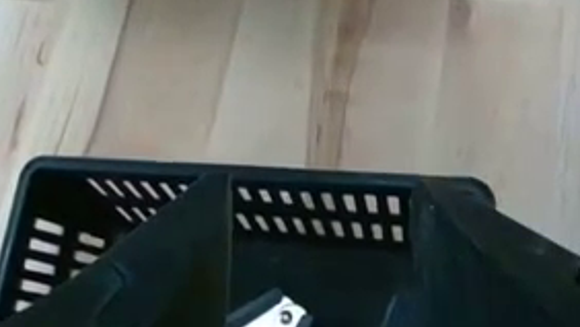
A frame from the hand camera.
> Depth reading at the surface at (564, 15)?
roughly 10.2 in
> From the camera's point of view, how much farther is the surface at (35, 132) than the surface at (500, 157)?
roughly 1.8 in
> Farther one, the surface at (325, 196) or the surface at (574, 35)?
the surface at (574, 35)
> Based on this photo, what's the distance between the black basket at (60, 249) and the surface at (35, 132)?
roughly 3.0 in
